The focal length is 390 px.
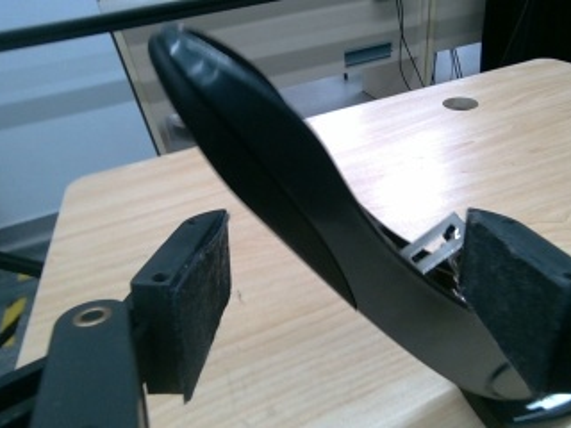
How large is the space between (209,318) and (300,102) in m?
2.227

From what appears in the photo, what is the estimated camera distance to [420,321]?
4.92 inches

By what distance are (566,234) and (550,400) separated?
17.3 centimetres

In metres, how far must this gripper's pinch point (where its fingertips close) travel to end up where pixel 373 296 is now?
0.030

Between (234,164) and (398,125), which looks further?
(398,125)

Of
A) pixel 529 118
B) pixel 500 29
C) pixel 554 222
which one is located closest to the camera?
pixel 554 222

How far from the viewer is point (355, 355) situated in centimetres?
26.0

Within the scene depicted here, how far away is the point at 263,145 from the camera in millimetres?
95

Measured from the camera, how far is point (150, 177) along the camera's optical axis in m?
0.502

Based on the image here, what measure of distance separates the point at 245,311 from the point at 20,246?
1515 millimetres

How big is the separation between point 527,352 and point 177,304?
0.225 ft

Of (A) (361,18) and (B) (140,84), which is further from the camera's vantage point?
(A) (361,18)

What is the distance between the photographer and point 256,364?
0.875ft

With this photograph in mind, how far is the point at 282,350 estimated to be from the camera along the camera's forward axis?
0.895 ft

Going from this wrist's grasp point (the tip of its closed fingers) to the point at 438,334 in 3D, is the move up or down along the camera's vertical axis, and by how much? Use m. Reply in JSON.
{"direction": "down", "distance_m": 0.035}

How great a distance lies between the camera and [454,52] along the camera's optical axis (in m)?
1.678

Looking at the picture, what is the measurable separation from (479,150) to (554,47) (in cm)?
127.4

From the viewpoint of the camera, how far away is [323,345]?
27.1cm

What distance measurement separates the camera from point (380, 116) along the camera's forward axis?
554mm

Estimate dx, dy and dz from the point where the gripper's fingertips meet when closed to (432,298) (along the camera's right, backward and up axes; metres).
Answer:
(0.029, -0.002, -0.018)

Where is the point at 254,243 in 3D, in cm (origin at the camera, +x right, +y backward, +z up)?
(-2.9, -37.0, -2.8)

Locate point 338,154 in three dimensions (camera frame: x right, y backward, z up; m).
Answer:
(0.066, -0.482, 0.075)

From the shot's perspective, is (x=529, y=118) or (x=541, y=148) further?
(x=529, y=118)

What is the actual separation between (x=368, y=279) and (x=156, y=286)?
0.246ft

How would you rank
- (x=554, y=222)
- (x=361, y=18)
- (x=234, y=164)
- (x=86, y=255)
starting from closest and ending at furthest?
1. (x=234, y=164)
2. (x=554, y=222)
3. (x=86, y=255)
4. (x=361, y=18)

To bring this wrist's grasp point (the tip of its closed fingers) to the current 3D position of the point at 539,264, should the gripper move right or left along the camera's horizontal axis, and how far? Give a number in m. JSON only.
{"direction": "right", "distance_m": 0.033}

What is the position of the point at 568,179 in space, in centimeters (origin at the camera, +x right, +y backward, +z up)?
(28.7, -37.5, 3.5)
